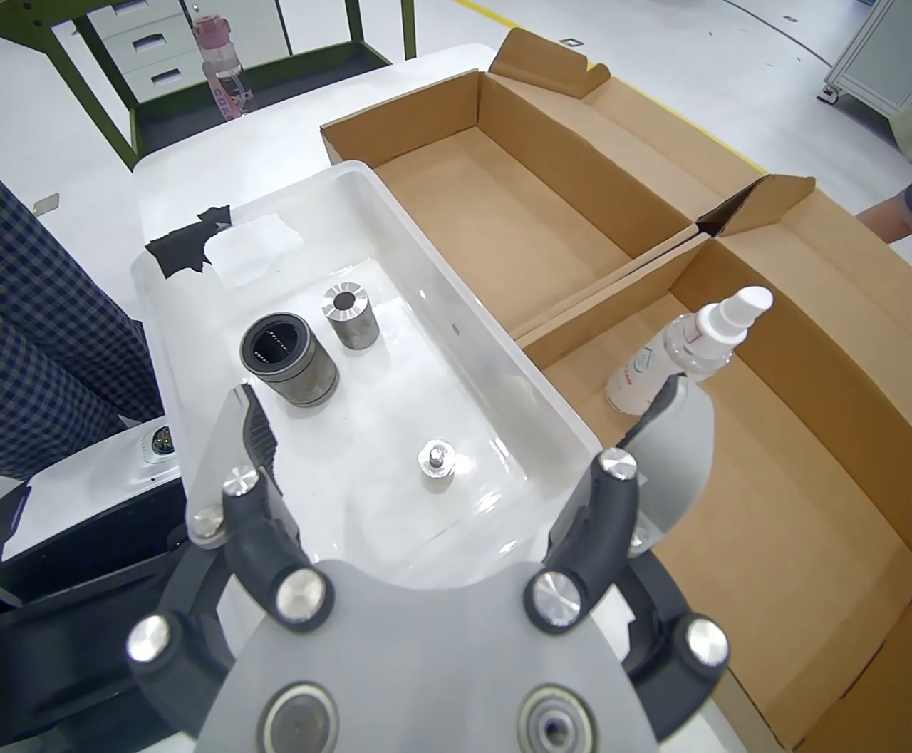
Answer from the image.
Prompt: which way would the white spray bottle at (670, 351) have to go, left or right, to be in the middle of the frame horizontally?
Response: left

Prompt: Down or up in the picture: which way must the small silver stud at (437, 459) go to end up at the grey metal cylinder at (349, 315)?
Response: up

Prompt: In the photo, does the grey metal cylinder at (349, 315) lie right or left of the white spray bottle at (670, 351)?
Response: left

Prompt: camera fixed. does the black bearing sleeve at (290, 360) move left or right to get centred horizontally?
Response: right

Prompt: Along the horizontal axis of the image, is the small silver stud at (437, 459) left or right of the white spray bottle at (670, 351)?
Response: left

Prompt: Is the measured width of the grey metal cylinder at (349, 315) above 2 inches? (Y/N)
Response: N

